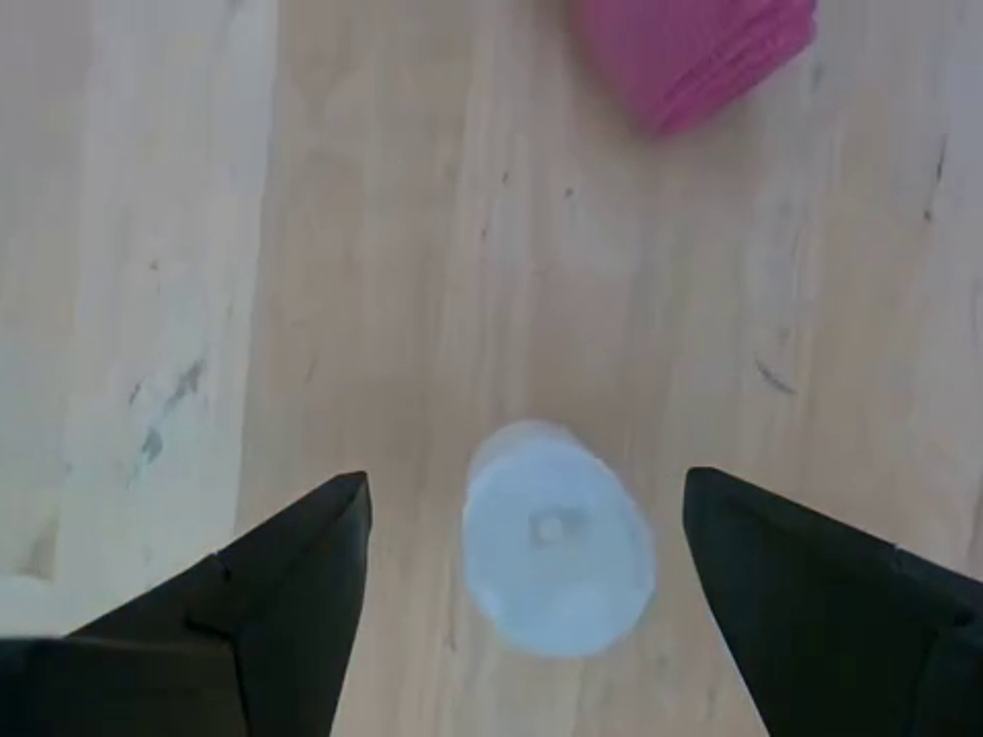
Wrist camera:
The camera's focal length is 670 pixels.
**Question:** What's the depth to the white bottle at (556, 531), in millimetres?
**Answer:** About 106 millimeters.

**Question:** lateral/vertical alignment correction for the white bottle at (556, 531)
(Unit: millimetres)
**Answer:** Right by 4 millimeters and down by 4 millimeters.

